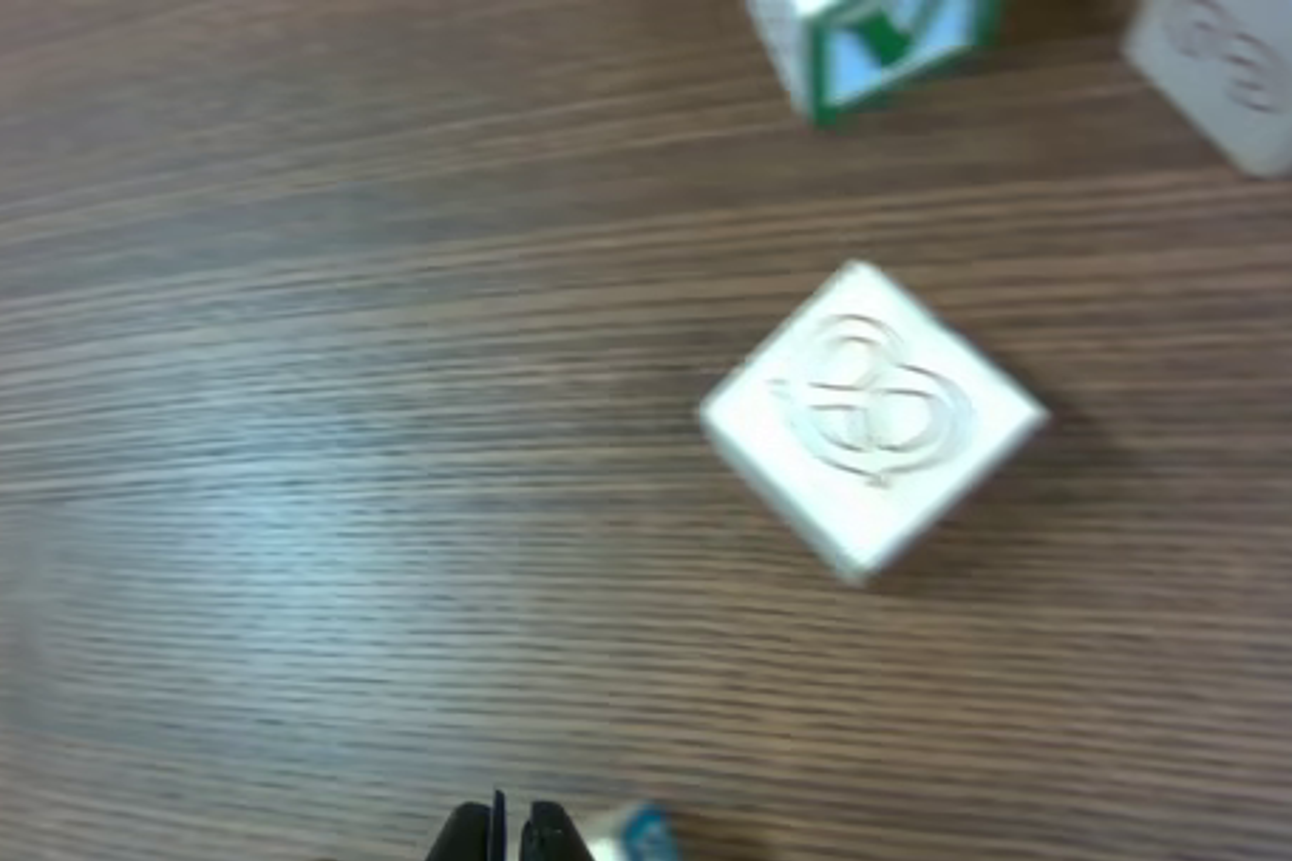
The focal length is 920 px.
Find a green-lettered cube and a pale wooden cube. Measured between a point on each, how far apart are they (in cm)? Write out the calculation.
Green-lettered cube: pixel (854, 46), depth ≈ 13.9 cm
Pale wooden cube: pixel (868, 414), depth ≈ 11.8 cm
Difference across the image ≈ 5.9 cm
Depth difference = 13.9 − 11.8 = 2.1 cm
Straight-line distance = √(difference across the image² + depth difference²) = √(5.9² + 2.1²) = 6.3 cm
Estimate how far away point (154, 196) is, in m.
0.204
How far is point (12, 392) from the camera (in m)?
0.210
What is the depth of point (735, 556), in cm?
15.1
